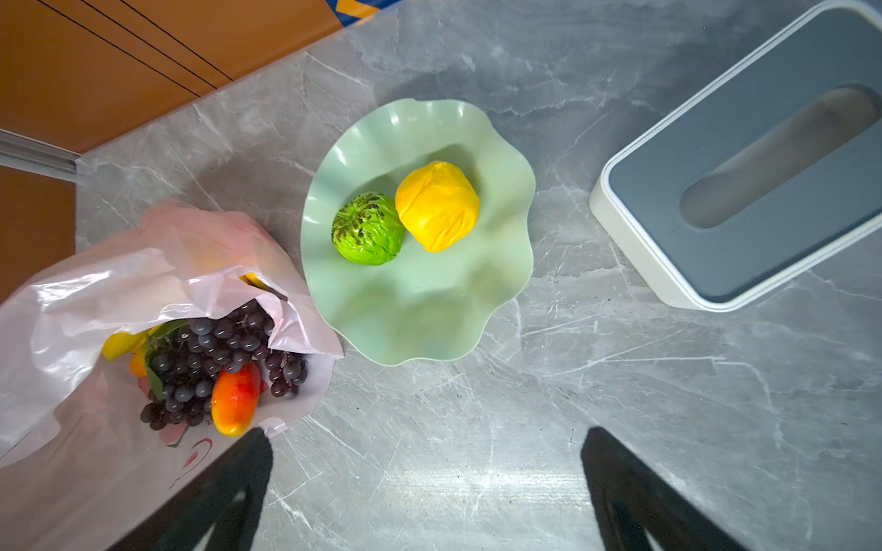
In image terms, the vertical direction the yellow fruit located at (436, 198) must move to reach the pale green dish located at (411, 308) is down.
Sideways direction for the green fruit located at (365, 230) to reach alignment with the gripper, in image terms: right.
To avoid the pale green dish located at (411, 308), the gripper should sidestep right.
Relative to the yellow fruit located at (436, 198), the green fruit located at (365, 230) is, in the camera's directions, 0.064 m left, 0.024 m down and 0.020 m forward.
